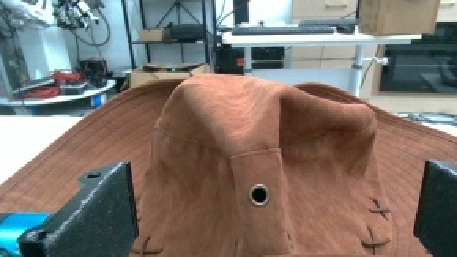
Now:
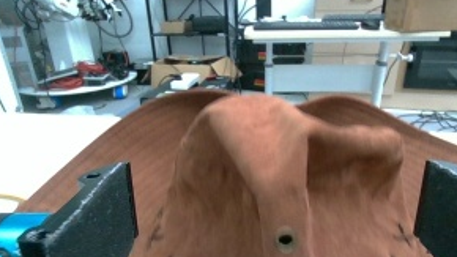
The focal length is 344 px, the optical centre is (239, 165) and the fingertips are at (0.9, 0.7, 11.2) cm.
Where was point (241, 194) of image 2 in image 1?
[217, 166]
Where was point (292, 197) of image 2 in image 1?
[265, 155]
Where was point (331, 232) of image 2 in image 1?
[307, 201]
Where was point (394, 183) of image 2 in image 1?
[368, 160]
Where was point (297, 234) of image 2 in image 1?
[270, 190]
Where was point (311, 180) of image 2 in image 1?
[285, 145]
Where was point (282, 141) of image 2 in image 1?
[255, 106]
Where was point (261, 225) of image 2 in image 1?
[235, 184]
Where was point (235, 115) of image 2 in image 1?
[209, 87]
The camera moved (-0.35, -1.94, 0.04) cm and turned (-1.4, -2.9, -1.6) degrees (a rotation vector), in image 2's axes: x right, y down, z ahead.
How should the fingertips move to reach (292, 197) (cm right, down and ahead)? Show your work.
In image 1: (265, 155)
Lens distortion: small
With the camera's turn undone = (265, 155) rotated by (1.4, 2.9, 1.6) degrees = (283, 147)
Shift in y = 147 − 197 = -50 px
Pixels from centre = 147 − 165 = -18 px
Depth = (focal length × move down − pixels from centre × move ahead) / shift = (344 × (-1.94) − (-18) × 0.04) / (-50) = (-667.36 − (-0.72)) / (-50) = -666.64 / (-50) = 13.3 cm
Right of the camera = (x − centre x) × depth / focal length = (292 − 239) × 13.3 / 344 = 2.0 cm
Down from the camera = (y − centre y) × depth / focal length = (197 − 165) × 13.3 / 344 = 1.2 cm
From the fingertips = (right, down, depth) − fingertips = (2.0, 1.2, 13.3) − (0.9, 0.7, 11.2) = (1.1, 0.5, 2.1) cm
Is that point where the fingertips would close? no
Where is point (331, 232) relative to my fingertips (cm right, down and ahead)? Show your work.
In image 1: (307, 201)
Lens distortion: small
With the camera's turn undone = (307, 201) rotated by (1.4, 2.9, 1.6) degrees = (324, 195)
Shift in y = 195 − 232 = -37 px
Pixels from centre = 195 − 165 = 30 px
Depth = (focal length × move down − pixels from centre × move ahead) / shift = (344 × (-1.94) − 30 × 0.04) / (-37) = (-667.36 − 1.2) / (-37) = -668.56 / (-37) = 18.1 cm
Right of the camera = (x − centre x) × depth / focal length = (331 − 239) × 18.1 / 344 = 4.8 cm
Down from the camera = (y − centre y) × depth / focal length = (232 − 165) × 18.1 / 344 = 3.5 cm
From the fingertips = (right, down, depth) − fingertips = (4.8, 3.5, 18.1) − (0.9, 0.7, 11.2) = (3.9, 2.8, 6.9) cm
Is that point where the fingertips would close? no
